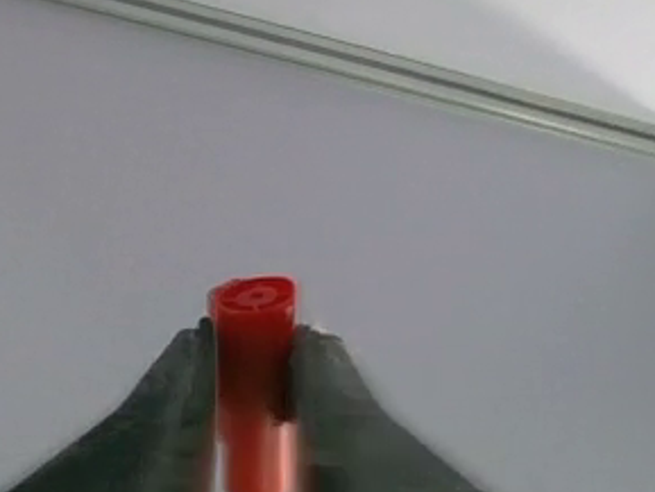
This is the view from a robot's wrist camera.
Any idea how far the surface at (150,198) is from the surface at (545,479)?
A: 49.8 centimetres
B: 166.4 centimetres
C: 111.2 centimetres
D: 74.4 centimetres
A
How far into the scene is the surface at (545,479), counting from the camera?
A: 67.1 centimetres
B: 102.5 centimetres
B
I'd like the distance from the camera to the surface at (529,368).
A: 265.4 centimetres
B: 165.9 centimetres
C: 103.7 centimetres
C
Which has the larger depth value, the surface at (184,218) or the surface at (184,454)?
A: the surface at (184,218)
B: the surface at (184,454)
A
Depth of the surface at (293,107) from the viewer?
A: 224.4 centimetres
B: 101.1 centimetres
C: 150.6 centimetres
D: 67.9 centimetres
B
